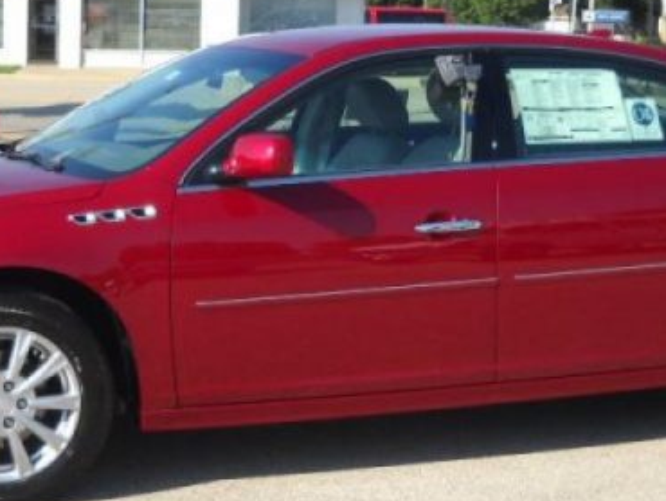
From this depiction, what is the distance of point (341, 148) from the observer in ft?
18.3

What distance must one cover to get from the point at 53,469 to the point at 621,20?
75186 millimetres

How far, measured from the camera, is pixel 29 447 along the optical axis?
516cm

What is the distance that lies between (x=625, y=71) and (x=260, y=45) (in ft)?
4.72

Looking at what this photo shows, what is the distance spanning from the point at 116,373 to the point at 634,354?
1.97 m

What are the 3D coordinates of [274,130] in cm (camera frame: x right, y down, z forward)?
(-21, -42, 550)

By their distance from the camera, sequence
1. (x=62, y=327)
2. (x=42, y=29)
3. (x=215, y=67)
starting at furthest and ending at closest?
(x=42, y=29) > (x=215, y=67) > (x=62, y=327)

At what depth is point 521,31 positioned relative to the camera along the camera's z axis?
6097 millimetres

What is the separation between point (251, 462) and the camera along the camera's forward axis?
5.79 m

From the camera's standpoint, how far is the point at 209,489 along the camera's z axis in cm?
546

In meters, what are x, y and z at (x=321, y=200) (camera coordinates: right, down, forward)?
(-0.04, -0.17, 5.40)

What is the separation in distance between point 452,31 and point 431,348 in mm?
1275

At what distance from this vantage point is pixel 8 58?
45105mm

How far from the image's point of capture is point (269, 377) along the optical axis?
5378 mm

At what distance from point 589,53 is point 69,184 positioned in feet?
6.93

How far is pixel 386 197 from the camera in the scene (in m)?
5.49

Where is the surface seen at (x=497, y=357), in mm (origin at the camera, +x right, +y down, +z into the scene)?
(595, 387, 5672)

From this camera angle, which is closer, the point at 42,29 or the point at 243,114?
the point at 243,114

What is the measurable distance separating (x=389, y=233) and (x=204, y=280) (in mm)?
681

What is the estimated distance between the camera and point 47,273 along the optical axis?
512 centimetres

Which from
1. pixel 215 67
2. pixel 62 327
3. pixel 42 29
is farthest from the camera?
pixel 42 29

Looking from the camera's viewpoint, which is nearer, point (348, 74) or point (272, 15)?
point (348, 74)
